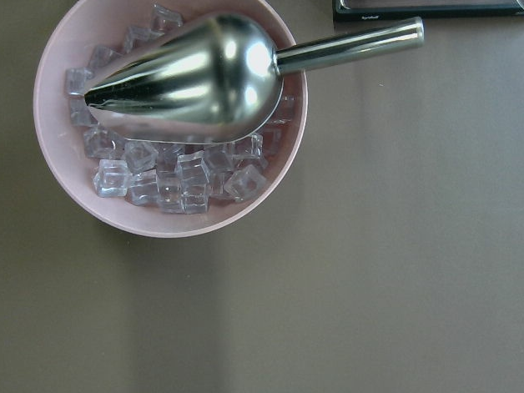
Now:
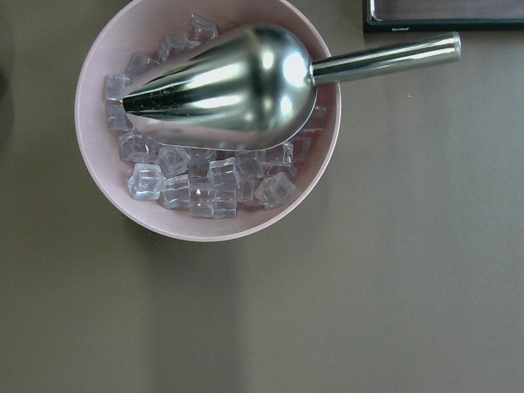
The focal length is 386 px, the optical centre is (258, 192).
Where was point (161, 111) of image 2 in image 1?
[123, 104]
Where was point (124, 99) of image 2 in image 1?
[86, 93]
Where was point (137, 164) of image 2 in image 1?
[102, 160]
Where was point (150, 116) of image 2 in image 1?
[113, 110]
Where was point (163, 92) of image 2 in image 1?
[125, 84]
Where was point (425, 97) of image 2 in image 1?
[396, 85]
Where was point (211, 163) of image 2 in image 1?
[180, 157]
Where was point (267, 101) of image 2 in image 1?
[231, 92]
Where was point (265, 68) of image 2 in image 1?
[228, 57]
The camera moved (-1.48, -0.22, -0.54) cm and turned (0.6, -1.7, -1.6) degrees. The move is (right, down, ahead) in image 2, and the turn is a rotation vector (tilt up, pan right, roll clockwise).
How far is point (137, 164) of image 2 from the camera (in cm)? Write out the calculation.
In image 1: (102, 160)
Lens distortion: small
With the camera's turn undone = (102, 160) rotated by (-0.6, 1.7, 1.6) degrees = (116, 160)
Disparity in x = 116 - 137 = -21 px
Pixels from centre = 116 - 258 = -142 px
Depth = (focal length × move right - pixels from centre × move ahead) / disparity = (386 × (-1.48) - (-142) × (-0.54)) / (-21) = (-571.28 - 76.68) / (-21) = -647.96 / (-21) = 30.9 cm
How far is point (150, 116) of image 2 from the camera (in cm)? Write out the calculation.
In image 1: (113, 110)
Lens distortion: small
With the camera's turn undone = (113, 110) rotated by (-0.6, 1.7, 1.6) degrees = (128, 111)
Disparity in x = 128 - 150 = -22 px
Pixels from centre = 128 - 258 = -130 px
Depth = (focal length × move right - pixels from centre × move ahead) / disparity = (386 × (-1.48) - (-130) × (-0.54)) / (-22) = (-571.28 - 70.2) / (-22) = -641.48 / (-22) = 29.2 cm
